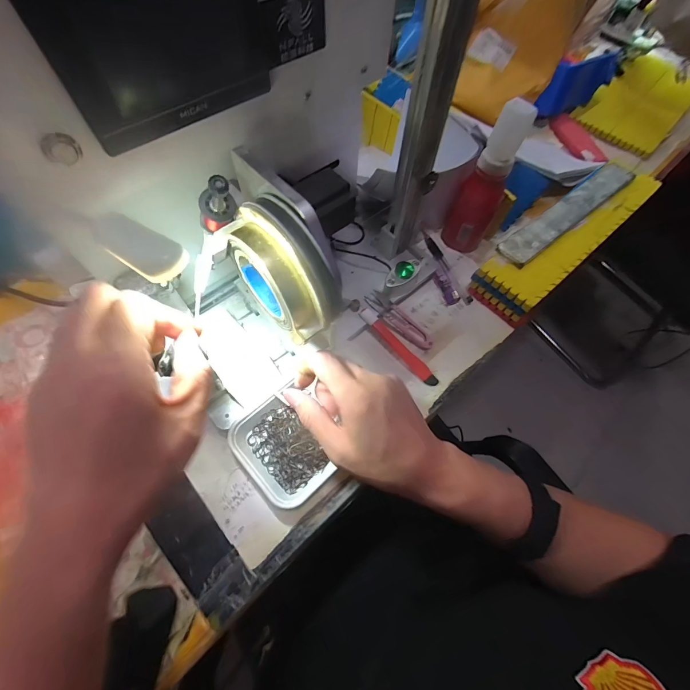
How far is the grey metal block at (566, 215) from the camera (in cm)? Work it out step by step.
Endpoints: (506, 259), (624, 168)
Real size ≈ 20.4 cm
Size in the image = √((624 − 506)² + (259 − 168)²) = 149 px
Focal length ≈ 340 px
Depth = focal length × real size ÷ size in the image = 340 × 20.4 ÷ 149 = 46.6 cm
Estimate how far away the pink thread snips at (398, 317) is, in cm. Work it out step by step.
Endpoints: (369, 294), (429, 349)
Real size ≈ 10.2 cm
Size in the image = √((429 − 369)² + (349 − 294)²) = 81 px
Depth = focal length × real size ÷ size in the image = 340 × 10.2 ÷ 81 = 42.8 cm
